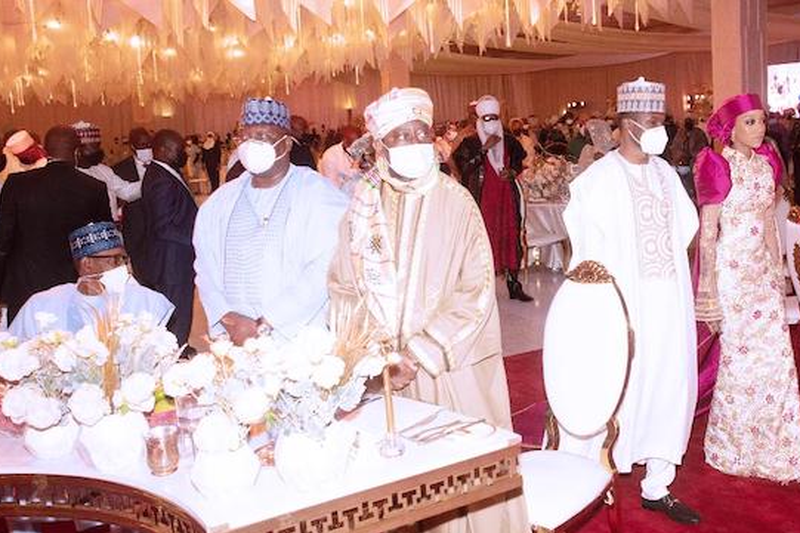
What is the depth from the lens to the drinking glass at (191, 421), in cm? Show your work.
Edges: (187, 395), (192, 455)
Real span across the line of sight ≈ 14.4 cm
Apparent span = √((192 − 187)² + (455 − 395)²) = 60 px
Focal length ≈ 950 px
Distance = focal length × real span / apparent span = 950 × 14.4 / 60 = 228.0 cm
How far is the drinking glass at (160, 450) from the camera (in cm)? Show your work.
Edges: (159, 424), (162, 476)
Real span across the line of sight ≈ 11.4 cm
Apparent span = √((162 − 159)² + (476 − 424)²) = 52 px
Distance = focal length × real span / apparent span = 950 × 11.4 / 52 = 208.3 cm
